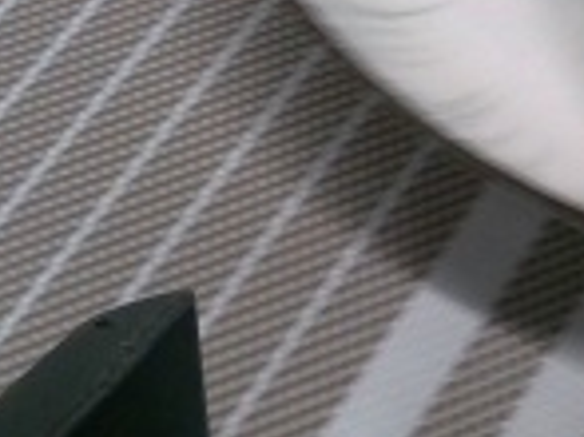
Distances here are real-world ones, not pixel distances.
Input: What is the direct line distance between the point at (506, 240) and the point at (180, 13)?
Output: 70 mm.
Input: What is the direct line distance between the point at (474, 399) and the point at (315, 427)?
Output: 24 mm.
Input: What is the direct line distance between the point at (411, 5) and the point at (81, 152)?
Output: 59 mm.
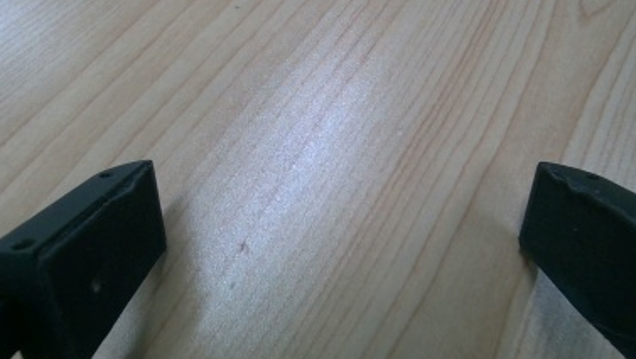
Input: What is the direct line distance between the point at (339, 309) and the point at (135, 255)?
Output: 49 mm.
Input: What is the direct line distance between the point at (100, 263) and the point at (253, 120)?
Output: 60 mm.
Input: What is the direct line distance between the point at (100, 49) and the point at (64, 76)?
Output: 14 mm.
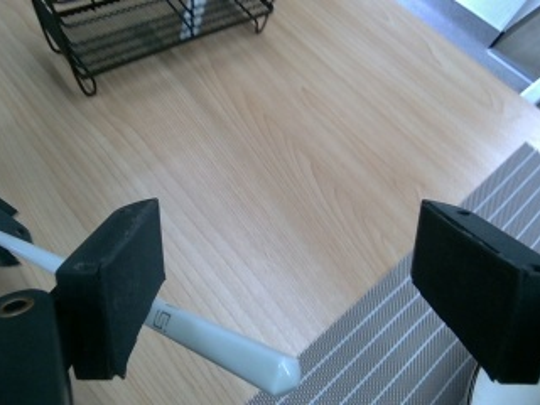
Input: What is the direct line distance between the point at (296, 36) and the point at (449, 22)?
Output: 1530 mm.
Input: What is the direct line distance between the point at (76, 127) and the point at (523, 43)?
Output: 1916 mm.
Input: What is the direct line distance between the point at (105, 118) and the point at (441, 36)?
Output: 393 mm.
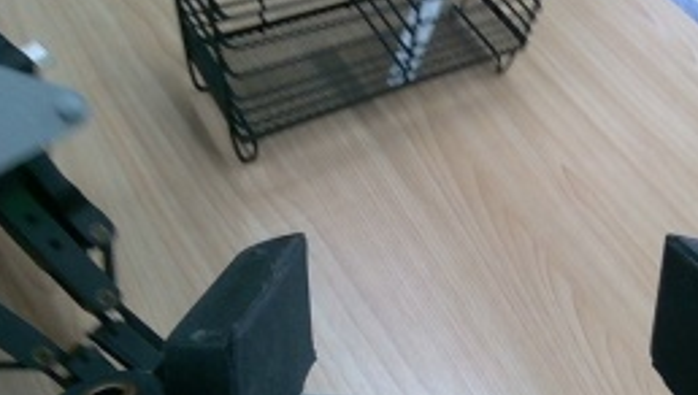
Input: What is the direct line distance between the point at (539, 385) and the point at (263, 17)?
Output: 299 mm.
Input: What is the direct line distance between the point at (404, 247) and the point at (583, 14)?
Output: 268 mm.
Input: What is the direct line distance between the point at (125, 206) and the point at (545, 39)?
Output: 312 mm.
